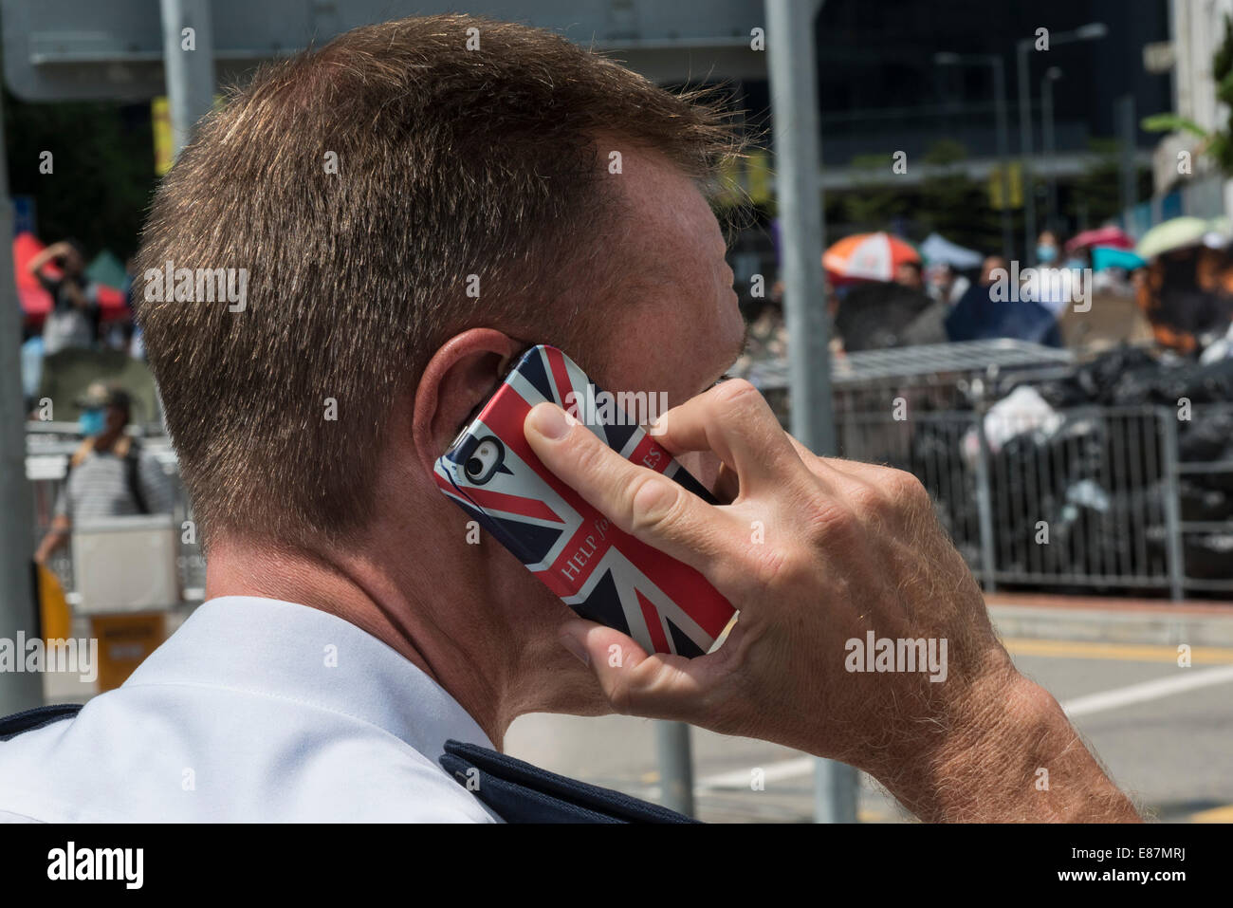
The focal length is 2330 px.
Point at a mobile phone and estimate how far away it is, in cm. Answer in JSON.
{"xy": [568, 520], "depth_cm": 77.3}
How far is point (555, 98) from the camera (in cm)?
79.7
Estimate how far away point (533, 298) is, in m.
0.77
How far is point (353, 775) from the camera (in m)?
0.68
